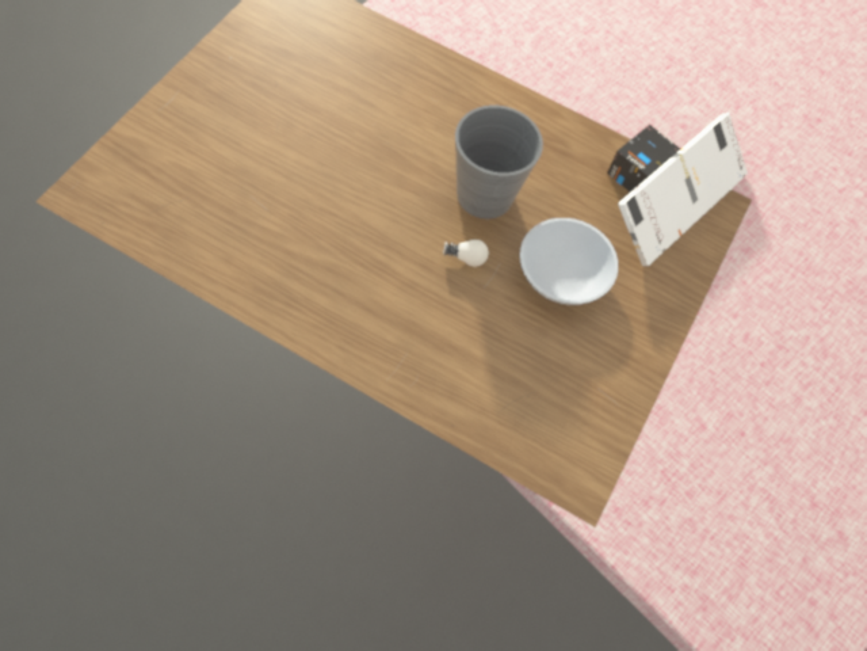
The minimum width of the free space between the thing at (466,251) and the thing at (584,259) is 3.2 cm.
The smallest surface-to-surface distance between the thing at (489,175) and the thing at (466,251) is 3.5 cm.
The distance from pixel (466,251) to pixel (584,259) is 12.2 cm.
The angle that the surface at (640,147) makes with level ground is 0°.
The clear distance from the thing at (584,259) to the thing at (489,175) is 3.6 cm.
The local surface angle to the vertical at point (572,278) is 90°.
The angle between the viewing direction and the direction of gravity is 27°.
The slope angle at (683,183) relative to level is 44°.
